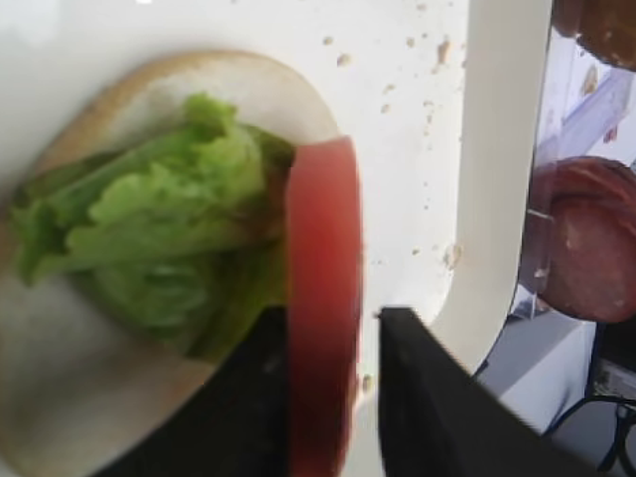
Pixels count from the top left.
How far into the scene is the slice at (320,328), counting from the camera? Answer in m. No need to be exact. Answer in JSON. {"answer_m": 0.10}
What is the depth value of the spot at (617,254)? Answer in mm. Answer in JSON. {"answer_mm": 250}
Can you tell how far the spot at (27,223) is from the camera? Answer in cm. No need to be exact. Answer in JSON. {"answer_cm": 9}
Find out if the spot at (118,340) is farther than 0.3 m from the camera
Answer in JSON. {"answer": false}
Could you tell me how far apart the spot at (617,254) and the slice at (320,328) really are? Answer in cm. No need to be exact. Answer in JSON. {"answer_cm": 18}
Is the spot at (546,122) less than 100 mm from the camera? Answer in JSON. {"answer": false}
